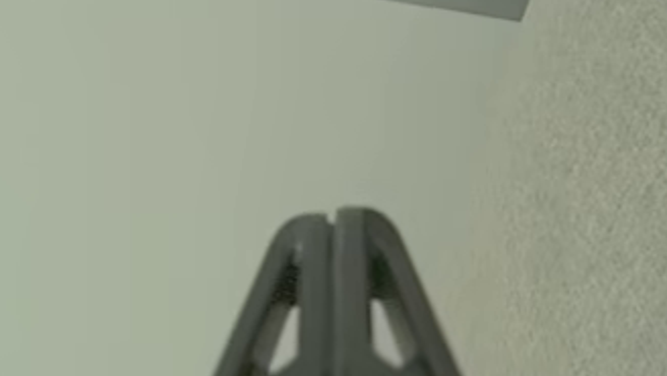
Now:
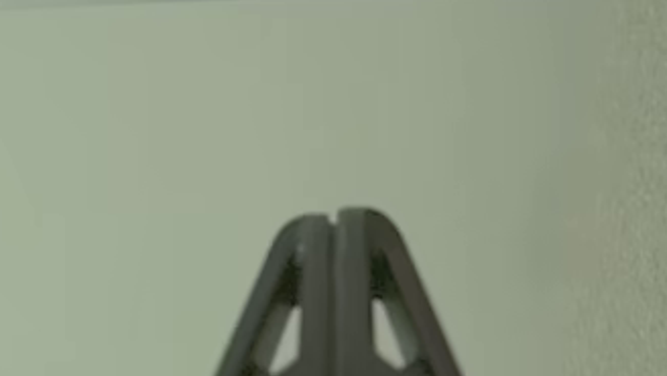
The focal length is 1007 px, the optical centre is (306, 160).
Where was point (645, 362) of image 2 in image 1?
[505, 370]
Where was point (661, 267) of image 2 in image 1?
[538, 282]
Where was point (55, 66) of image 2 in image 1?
out of view
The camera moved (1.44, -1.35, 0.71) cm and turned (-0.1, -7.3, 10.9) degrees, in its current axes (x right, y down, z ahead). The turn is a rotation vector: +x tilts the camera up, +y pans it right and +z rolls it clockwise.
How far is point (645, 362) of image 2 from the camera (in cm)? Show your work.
Same point in image 1: (505, 370)
Lens distortion: small
Without the rotation = (505, 370) rotated by (0.1, 7.3, -10.9) degrees = (680, 320)
Parallax in y = 320 - 362 = -42 px
Pixels from centre = 320 - 160 = 160 px
Depth = (focal length * move down - pixels from centre * move ahead) / parallax = (1007 * (-1.35) - 160 * 0.71) / (-42) = (-1359.45 - 113.6) / (-42) = -1473.05 / (-42) = 35.1 cm
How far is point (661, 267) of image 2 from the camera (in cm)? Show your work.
Same point in image 1: (538, 282)
Lens distortion: small
Without the rotation = (538, 282) rotated by (0.1, 7.3, -10.9) degrees = (697, 225)
Parallax in y = 225 - 267 = -42 px
Pixels from centre = 225 - 160 = 65 px
Depth = (focal length * move down - pixels from centre * move ahead) / parallax = (1007 * (-1.35) - 65 * 0.71) / (-42) = (-1359.45 - 46.15) / (-42) = -1405.6 / (-42) = 33.5 cm
